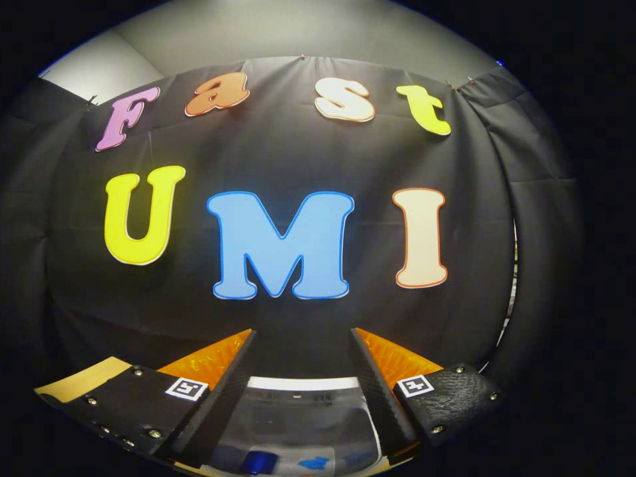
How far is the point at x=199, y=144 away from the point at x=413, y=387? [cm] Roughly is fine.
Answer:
66
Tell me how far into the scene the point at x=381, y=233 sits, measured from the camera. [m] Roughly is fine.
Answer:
0.53
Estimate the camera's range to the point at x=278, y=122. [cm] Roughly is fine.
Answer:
51
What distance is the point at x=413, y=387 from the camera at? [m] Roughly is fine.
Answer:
0.06
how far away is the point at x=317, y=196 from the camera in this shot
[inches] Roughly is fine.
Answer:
20
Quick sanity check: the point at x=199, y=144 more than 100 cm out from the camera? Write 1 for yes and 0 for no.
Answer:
0
